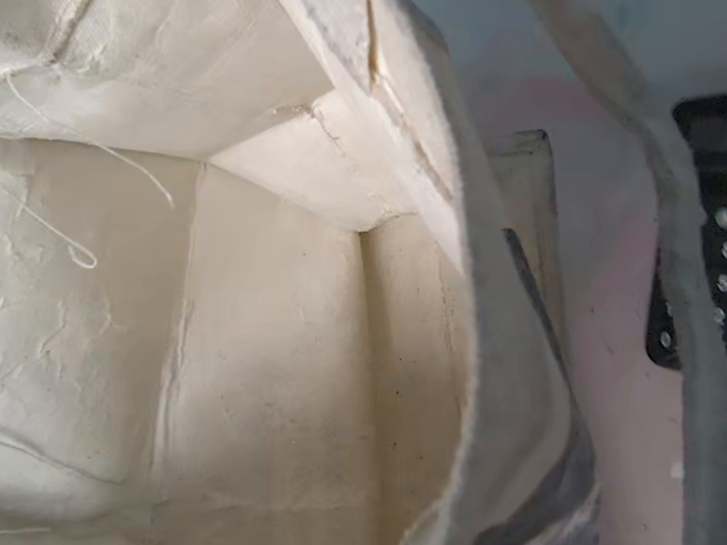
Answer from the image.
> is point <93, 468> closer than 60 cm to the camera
yes
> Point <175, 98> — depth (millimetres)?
Estimated at 234 mm.
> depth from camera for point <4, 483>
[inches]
10.4 in or so.
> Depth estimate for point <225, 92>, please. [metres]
0.236 m or so.
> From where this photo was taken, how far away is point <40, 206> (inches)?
It's roughly 10.1 in from the lens.
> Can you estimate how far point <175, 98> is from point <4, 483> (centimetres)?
Roughly 16.1 cm in a straight line.
